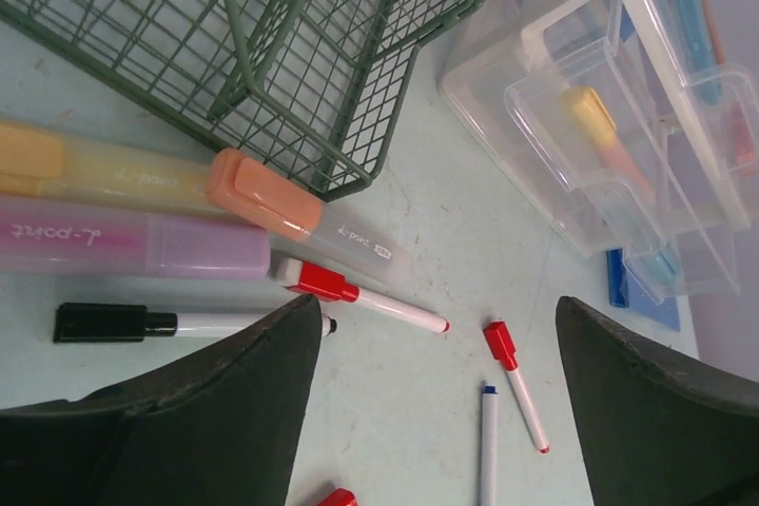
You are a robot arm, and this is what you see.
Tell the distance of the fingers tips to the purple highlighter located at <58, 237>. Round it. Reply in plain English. 5in away.
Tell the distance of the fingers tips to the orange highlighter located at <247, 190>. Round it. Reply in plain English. 3in away.
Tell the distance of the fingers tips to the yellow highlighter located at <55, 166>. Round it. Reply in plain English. 5in away.
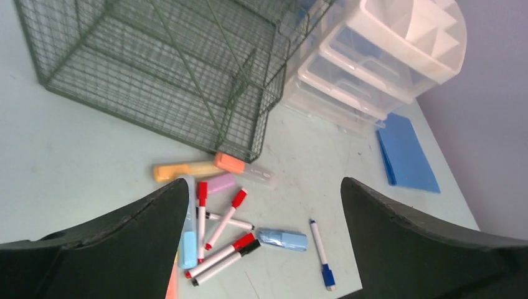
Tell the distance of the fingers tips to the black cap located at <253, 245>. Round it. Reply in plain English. 10in away.
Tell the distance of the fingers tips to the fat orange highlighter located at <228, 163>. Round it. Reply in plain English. 10in away.
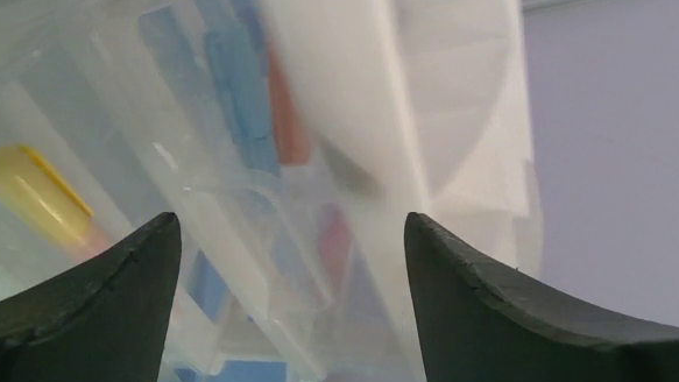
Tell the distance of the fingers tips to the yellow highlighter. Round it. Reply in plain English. 4in away.
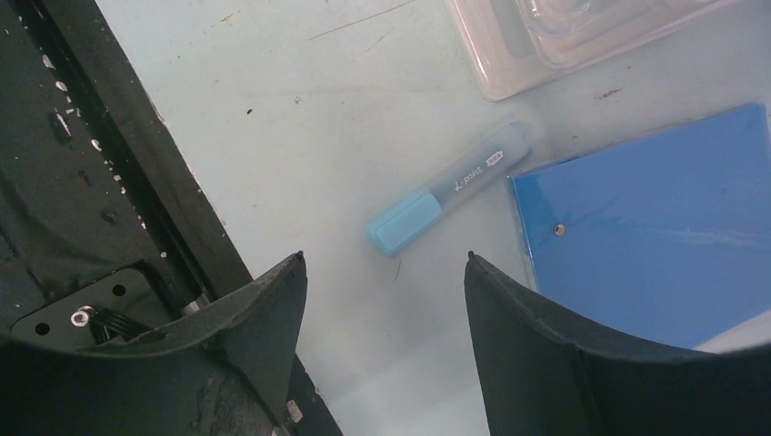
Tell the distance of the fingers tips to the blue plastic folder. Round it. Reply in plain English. 9in away.
